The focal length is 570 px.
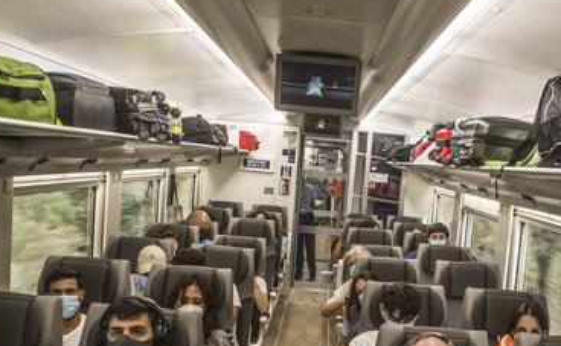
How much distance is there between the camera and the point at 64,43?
4485 millimetres

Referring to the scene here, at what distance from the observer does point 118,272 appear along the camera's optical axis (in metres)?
4.17

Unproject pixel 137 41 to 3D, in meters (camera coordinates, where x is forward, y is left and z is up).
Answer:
(4.63, 1.08, 1.01)

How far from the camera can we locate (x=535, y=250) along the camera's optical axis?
5606 millimetres

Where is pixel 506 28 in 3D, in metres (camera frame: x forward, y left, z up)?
(3.17, -1.30, 0.83)

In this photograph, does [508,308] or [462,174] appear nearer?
[508,308]

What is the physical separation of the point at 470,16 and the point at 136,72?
3731 millimetres

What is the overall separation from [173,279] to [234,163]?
712cm

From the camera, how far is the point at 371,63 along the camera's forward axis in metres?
5.69

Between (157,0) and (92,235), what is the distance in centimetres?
352

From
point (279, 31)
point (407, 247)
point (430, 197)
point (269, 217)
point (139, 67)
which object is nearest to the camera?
point (279, 31)

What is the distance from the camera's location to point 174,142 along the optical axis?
529cm

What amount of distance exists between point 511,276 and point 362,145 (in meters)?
5.71

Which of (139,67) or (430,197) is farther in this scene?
(430,197)

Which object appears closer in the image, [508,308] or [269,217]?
[508,308]

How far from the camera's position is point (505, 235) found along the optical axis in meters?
5.93

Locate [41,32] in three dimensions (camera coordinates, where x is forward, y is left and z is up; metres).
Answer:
(4.12, 1.58, 0.94)

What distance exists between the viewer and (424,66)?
15.8 ft

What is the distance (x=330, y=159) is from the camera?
920 cm

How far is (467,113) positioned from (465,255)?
2.00 m

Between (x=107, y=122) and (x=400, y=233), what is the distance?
5079mm

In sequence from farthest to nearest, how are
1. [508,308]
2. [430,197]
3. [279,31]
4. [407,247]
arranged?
[430,197]
[407,247]
[279,31]
[508,308]

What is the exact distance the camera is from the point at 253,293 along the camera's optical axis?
4842mm
